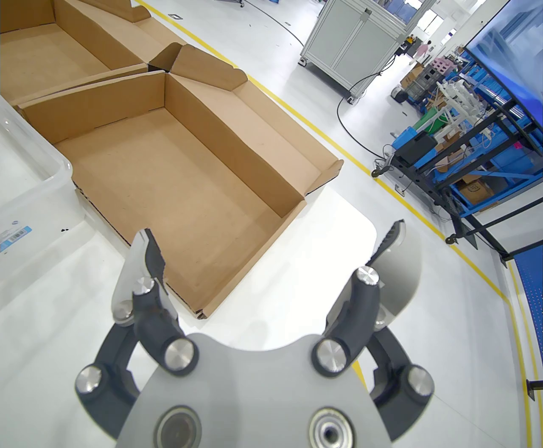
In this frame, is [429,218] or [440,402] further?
[429,218]

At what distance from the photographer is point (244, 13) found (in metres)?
2.781

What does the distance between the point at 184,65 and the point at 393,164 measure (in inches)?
72.86

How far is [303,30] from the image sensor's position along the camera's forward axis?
3.571m

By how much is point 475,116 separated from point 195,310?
2342mm

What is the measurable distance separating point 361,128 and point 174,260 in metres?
2.495

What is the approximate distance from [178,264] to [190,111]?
10.55 inches

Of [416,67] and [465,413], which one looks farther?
[416,67]

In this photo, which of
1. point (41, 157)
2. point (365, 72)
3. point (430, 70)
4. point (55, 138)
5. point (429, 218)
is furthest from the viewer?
point (430, 70)

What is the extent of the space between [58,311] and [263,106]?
538 mm

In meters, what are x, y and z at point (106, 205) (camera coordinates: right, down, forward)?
(-0.213, -0.015, 0.267)

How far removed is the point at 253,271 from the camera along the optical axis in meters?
0.304

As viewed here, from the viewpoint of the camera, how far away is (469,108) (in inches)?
58.69

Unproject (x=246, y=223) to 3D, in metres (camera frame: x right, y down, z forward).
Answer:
(-0.032, 0.012, 0.339)

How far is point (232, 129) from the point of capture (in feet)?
1.104

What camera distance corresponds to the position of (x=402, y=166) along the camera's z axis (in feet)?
5.559

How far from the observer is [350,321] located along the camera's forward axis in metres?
0.070

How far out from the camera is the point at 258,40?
7.892 feet

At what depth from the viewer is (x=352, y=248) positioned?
40.6cm

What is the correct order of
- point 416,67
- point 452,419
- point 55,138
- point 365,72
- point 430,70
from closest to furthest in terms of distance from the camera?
point 55,138
point 452,419
point 365,72
point 430,70
point 416,67

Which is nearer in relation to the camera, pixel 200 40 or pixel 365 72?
pixel 200 40

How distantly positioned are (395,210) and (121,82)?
6.228 ft

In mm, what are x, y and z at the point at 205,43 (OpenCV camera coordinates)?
(-557, -1615, 1817)
